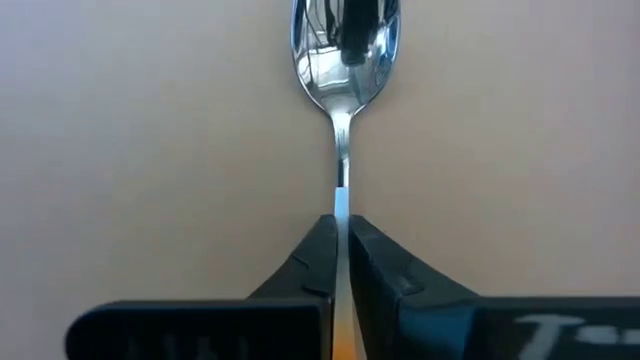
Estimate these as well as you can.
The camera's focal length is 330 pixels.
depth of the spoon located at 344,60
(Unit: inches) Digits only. 4.3
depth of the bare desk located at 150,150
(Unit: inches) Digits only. 4.4
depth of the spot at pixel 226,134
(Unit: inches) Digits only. 4.5
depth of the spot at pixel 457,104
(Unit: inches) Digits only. 4.8
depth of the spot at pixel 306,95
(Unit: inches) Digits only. 4.6
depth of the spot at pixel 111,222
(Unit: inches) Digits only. 4.3
